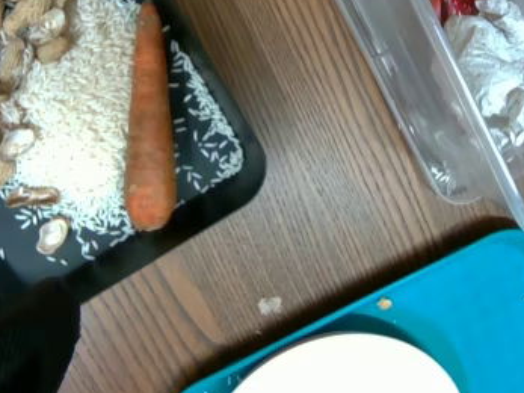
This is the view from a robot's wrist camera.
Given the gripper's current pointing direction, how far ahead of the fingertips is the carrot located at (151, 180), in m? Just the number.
0.154
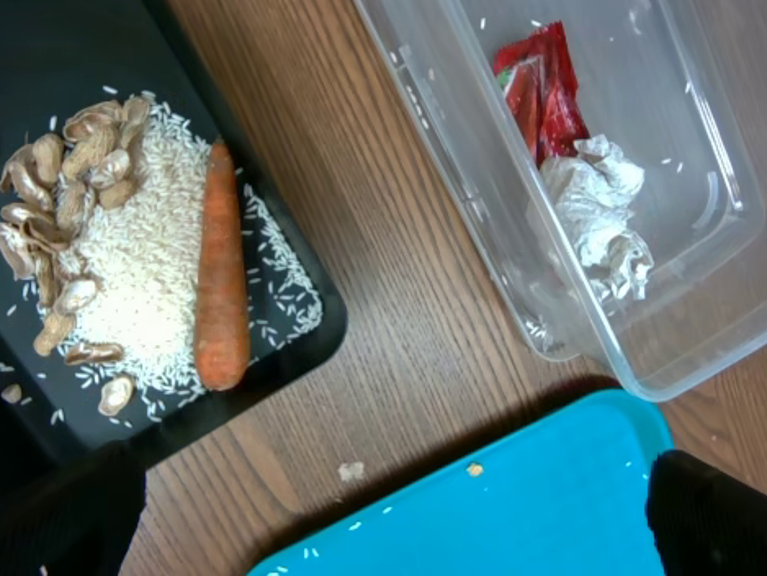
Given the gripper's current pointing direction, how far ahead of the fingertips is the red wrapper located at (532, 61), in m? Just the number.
0.244
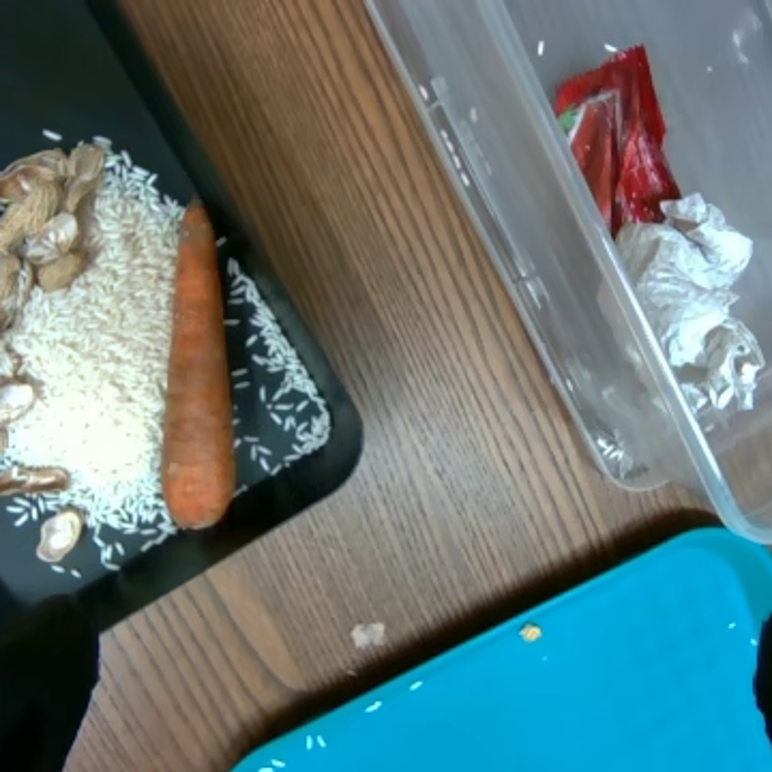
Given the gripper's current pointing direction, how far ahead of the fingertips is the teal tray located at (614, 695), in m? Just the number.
0.178
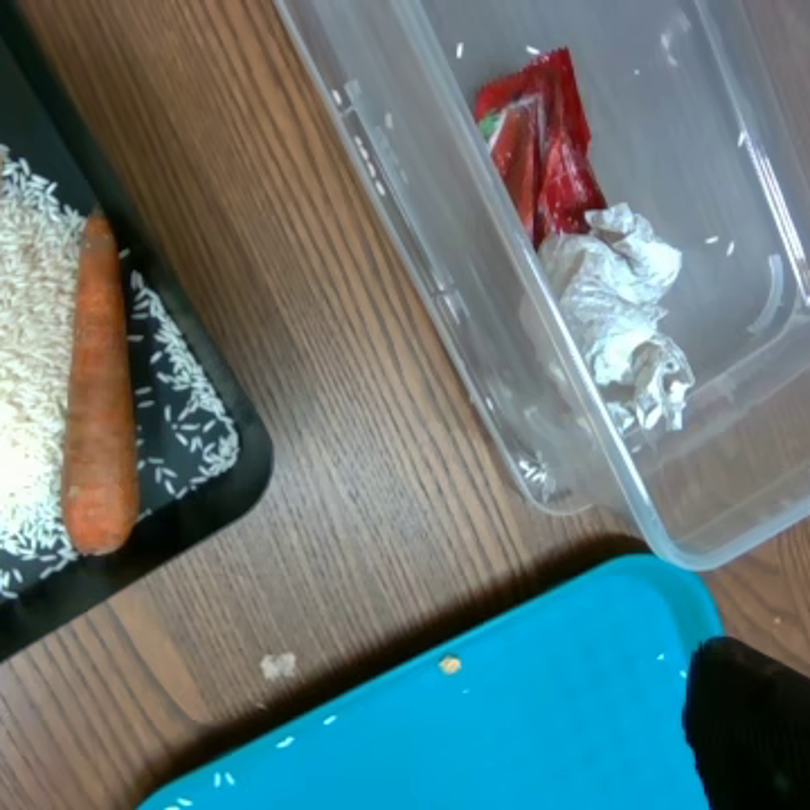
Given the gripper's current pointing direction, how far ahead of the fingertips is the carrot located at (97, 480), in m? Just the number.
0.154
